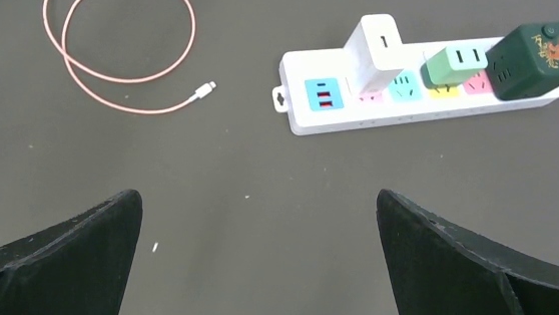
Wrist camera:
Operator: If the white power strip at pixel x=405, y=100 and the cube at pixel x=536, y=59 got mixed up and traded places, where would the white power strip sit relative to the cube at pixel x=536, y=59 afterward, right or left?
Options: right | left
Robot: right
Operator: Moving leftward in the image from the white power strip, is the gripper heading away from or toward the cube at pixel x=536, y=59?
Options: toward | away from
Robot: away from
